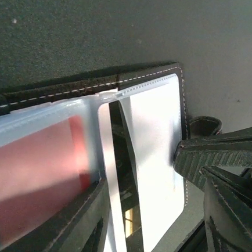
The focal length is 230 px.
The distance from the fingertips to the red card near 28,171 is 5.0 cm.
